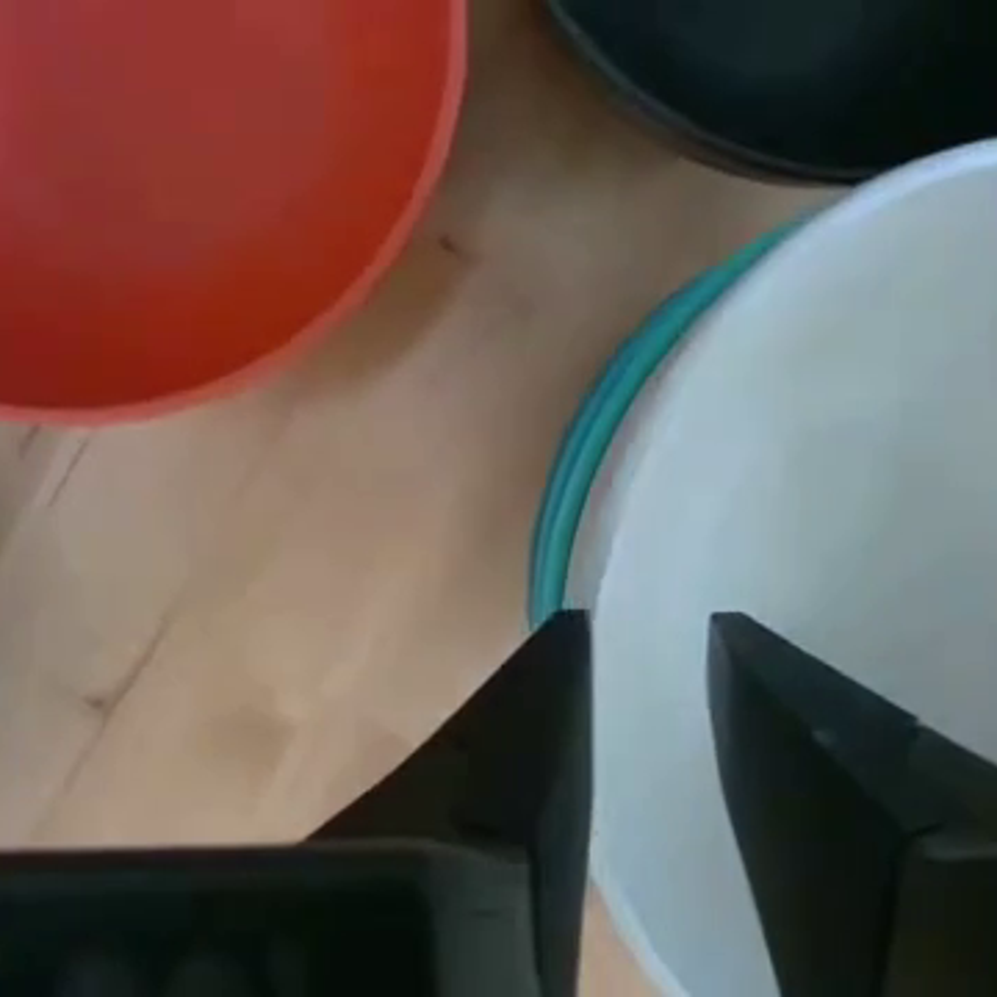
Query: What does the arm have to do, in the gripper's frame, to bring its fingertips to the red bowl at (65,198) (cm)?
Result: left by 13.6 cm; up by 4.7 cm; forward by 13.1 cm
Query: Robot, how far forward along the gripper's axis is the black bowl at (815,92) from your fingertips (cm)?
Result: 16.6 cm
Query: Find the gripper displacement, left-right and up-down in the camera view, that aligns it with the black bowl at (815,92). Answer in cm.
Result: right by 5.1 cm; up by 7.2 cm
